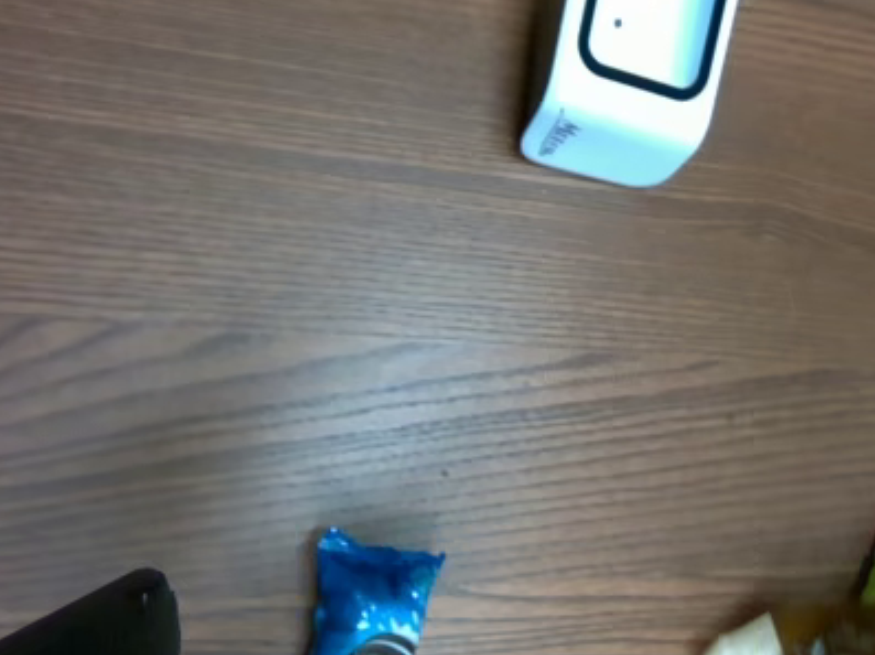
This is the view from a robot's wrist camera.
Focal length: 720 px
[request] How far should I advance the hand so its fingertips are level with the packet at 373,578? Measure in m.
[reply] 0.166
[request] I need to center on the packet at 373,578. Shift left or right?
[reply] left
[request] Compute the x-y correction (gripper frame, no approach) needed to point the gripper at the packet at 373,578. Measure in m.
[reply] 0.073 left, 0.150 down
